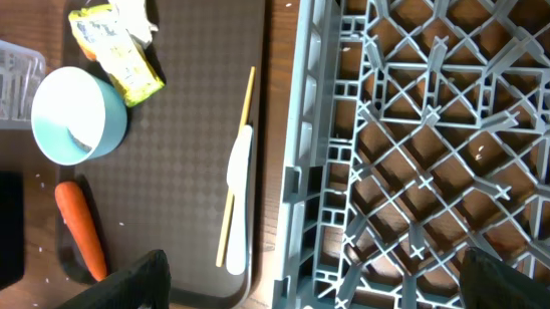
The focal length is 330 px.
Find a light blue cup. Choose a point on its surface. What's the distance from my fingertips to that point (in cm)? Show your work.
Where the fingertips would meet: at (316, 276), depth ≈ 9.5 cm
Light blue cup: at (77, 102), depth ≈ 43.1 cm
Ahead = object depth − fingertip depth = 43.1 − 9.5 = 33.6 cm
Right of the fingertips ≈ -31.9 cm
Down from the fingertips ≈ -10.7 cm
Total distance = √(ahead² + right² + down²) = √(33.6² + (-31.9)² + (-10.7)²) = 47.6 cm
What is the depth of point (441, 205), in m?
0.325
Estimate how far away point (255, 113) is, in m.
0.370
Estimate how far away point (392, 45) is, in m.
0.331
